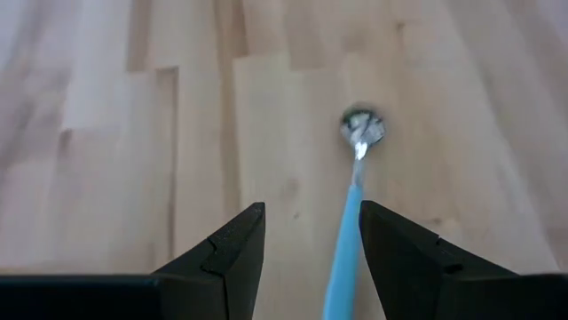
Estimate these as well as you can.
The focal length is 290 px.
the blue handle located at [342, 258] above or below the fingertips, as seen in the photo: below
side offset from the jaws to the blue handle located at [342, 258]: 1 inch right
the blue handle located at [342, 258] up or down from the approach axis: down
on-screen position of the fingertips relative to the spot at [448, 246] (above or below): above
